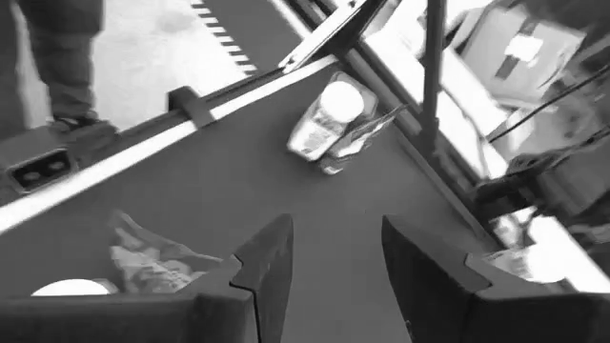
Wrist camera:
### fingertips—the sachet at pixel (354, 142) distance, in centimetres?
Approx. 26.5 cm.

